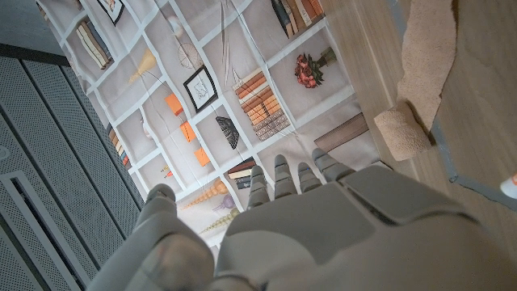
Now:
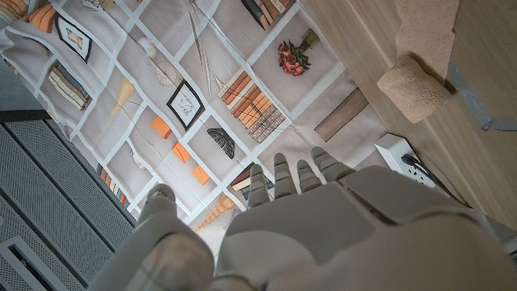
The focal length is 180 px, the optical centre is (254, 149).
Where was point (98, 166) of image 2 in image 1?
[109, 125]
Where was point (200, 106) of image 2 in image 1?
[214, 93]
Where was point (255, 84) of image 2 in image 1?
[269, 86]
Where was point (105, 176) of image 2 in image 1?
[113, 136]
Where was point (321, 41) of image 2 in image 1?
[337, 61]
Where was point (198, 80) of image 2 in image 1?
[217, 69]
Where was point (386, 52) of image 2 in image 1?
[389, 92]
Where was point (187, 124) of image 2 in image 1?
[198, 107]
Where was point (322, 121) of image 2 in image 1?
[323, 135]
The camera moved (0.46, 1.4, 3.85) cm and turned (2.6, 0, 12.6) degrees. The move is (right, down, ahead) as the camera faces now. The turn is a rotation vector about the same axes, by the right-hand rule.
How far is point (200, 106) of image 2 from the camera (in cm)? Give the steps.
Match in image 1: (214, 93)
Lens distortion: small
Without the rotation = (214, 93) rotated by (-2.6, 0, -12.6) degrees = (204, 112)
Shift in y = 112 - 106 = 6 px, too small to triangulate
Depth: about 55.2 cm
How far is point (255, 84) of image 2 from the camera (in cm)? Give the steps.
Match in image 1: (269, 86)
Lens distortion: small
Without the rotation = (269, 86) rotated by (-2.6, 0, -12.6) degrees = (256, 93)
Shift in y = 93 - 84 = 9 px, too small to triangulate
Depth: about 51.5 cm
